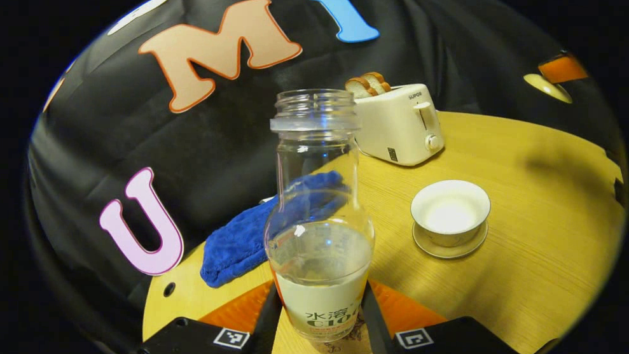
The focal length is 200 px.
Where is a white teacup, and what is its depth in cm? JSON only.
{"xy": [452, 202], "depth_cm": 19.0}
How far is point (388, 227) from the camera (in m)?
0.26
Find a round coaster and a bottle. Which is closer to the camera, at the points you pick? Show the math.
Round coaster: at (443, 252), depth ≈ 17.7 cm
Bottle: at (319, 230), depth ≈ 8.6 cm
Depths: 8.6 < 17.7
Closer to the camera: bottle
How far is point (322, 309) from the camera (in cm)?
9.8
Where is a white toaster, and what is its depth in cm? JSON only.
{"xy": [398, 137], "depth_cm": 31.9}
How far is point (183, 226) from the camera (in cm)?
43.0
